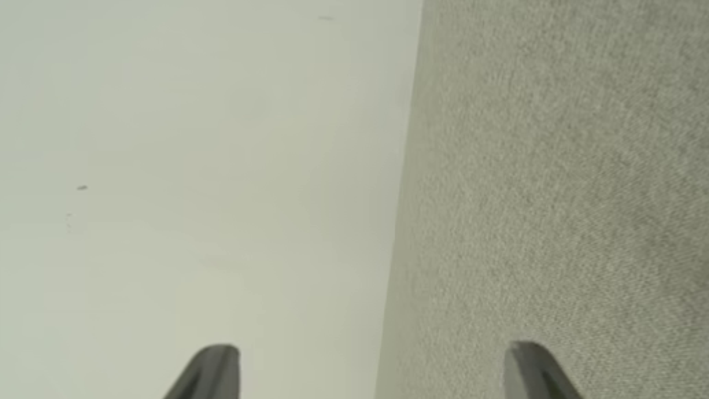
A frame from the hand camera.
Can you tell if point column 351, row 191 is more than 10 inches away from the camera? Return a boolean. True
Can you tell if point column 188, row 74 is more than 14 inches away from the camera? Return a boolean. True
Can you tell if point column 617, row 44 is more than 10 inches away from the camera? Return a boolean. False
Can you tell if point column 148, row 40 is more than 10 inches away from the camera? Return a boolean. True
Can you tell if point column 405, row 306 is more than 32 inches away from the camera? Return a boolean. False
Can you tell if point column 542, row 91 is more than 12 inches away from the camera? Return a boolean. False
